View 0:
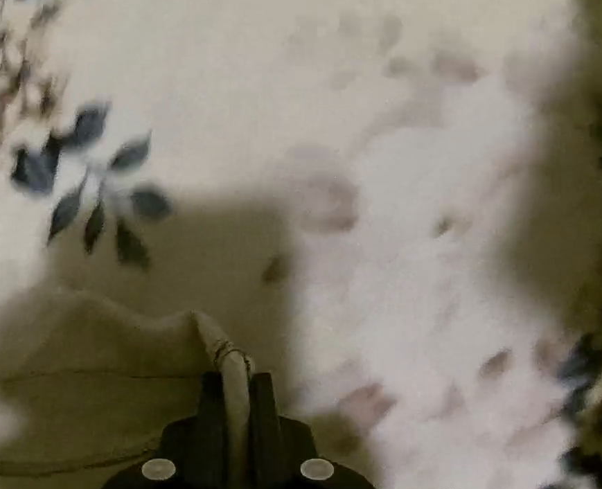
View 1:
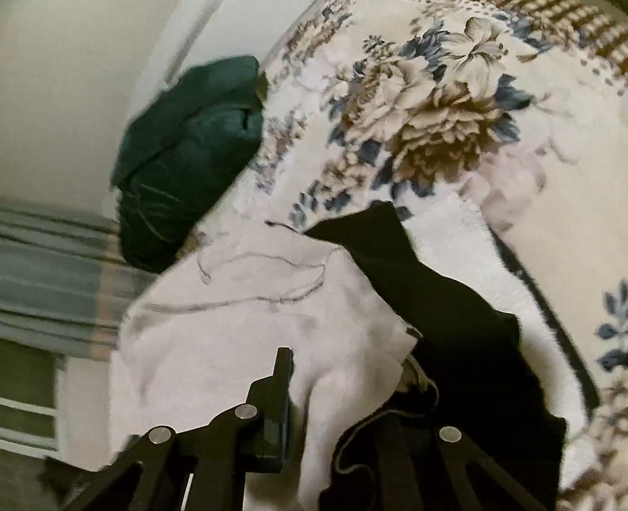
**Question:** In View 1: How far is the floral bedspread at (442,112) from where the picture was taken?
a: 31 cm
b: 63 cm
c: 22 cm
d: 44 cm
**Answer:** c: 22 cm

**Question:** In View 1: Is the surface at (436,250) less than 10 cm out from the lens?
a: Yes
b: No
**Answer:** b: No

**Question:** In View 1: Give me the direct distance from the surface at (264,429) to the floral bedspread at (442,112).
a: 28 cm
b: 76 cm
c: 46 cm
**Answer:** a: 28 cm

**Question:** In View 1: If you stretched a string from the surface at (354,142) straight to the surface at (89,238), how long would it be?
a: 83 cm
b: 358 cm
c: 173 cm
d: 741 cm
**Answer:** c: 173 cm

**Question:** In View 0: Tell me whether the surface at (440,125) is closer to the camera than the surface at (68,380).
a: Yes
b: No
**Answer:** b: No

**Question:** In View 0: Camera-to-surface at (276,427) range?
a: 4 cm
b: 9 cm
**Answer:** b: 9 cm

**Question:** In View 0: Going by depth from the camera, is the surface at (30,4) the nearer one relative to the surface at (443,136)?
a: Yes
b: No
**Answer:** b: No

